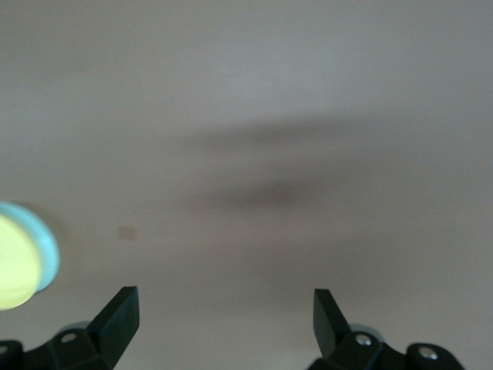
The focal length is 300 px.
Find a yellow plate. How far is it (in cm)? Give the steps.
Location: (21, 267)
Opposite edges: (21, 227), (21, 304)
Apparent size = 304 - 227 = 77 px
True size ~ 13.1 cm
Depth = focal length * true size / apparent size = 300 * 13.1 / 77 = 51.0 cm
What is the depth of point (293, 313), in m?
0.52
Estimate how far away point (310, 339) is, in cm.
52.8
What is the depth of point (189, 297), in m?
0.52
